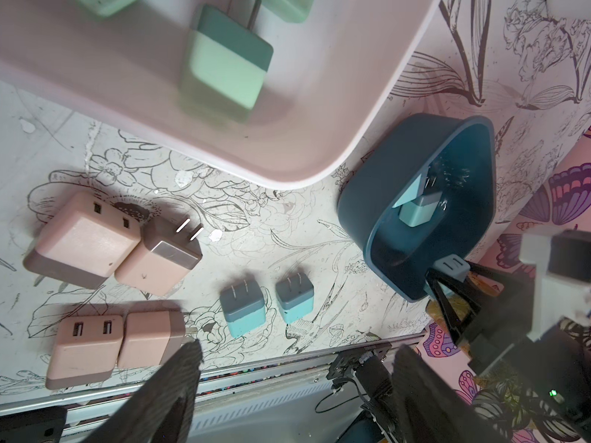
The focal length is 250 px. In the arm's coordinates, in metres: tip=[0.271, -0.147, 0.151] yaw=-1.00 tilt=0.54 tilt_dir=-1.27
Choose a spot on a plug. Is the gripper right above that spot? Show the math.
Plug: pixel (89, 336)
Spot straight below the gripper: (207, 191)
Gap right in the picture ≈ -0.106 m
Gap up in the picture ≈ -0.078 m
Picture right, in the arm's axes = (cos(yaw), sin(yaw)) = (cos(-1.00), sin(-1.00)) = (0.540, -0.841)
Picture up, in the arm's axes = (-sin(yaw), cos(yaw)) = (0.841, 0.540)
Move = gap right × picture right + gap up × picture up = -0.106 × (0.540, -0.841) + (-0.078) × (0.841, 0.540) = (-0.123, 0.047) m
Goal = tip + move = (0.271, -0.147) + (-0.123, 0.047) = (0.148, -0.100) m
Length of the move = √((-0.123)² + 0.047²) = 0.132 m
Lined up (within 0.02 m)? 0.132 ≥ 0.02, so no
